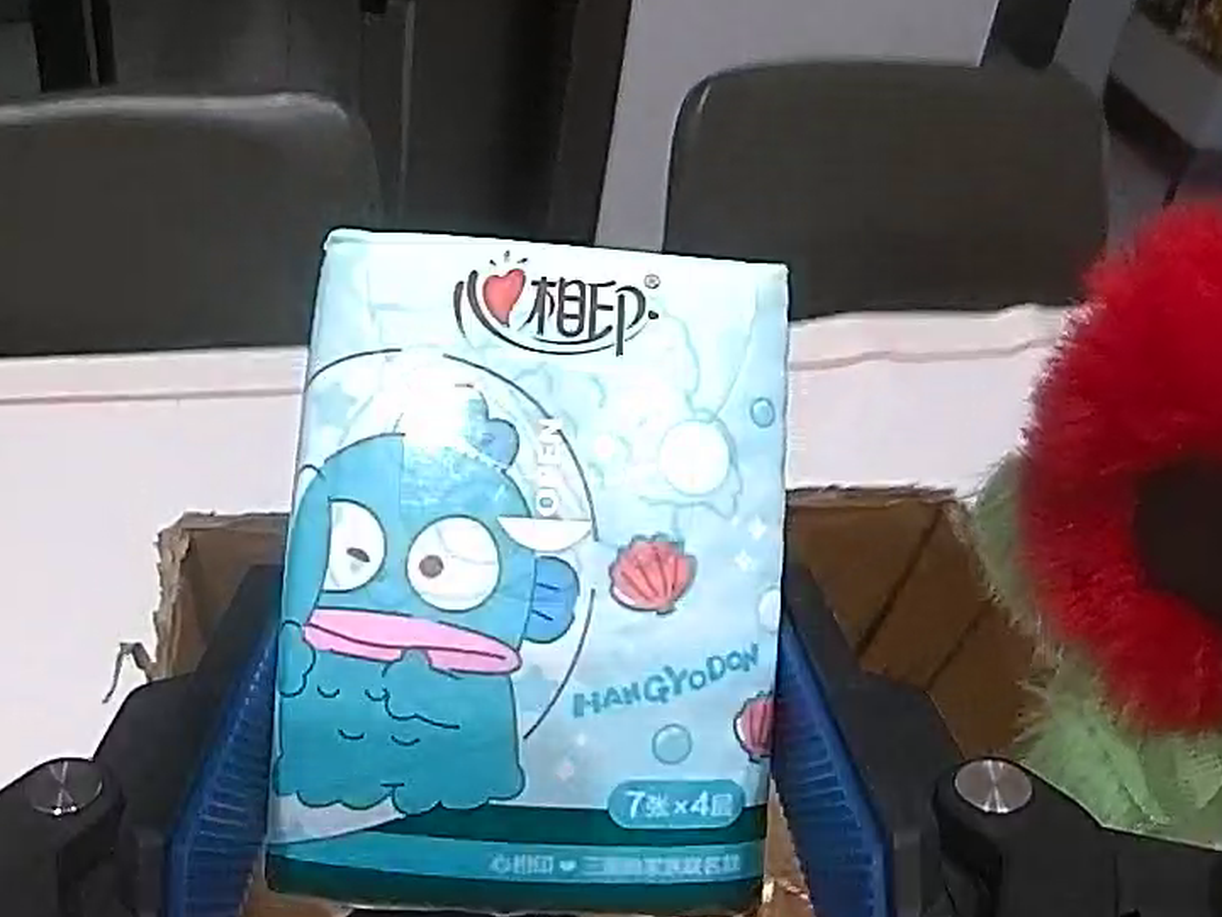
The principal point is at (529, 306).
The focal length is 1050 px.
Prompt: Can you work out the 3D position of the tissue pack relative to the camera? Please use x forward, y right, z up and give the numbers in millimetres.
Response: [100, 1, -24]

